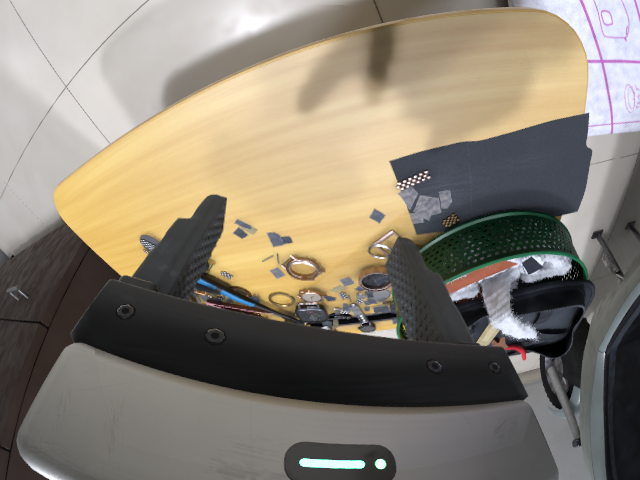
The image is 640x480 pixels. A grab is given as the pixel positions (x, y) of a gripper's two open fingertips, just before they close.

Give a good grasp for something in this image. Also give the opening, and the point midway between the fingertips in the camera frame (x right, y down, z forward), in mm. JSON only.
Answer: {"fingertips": [[278, 278], [329, 252]], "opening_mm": 83, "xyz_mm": [-20, 30, 343]}

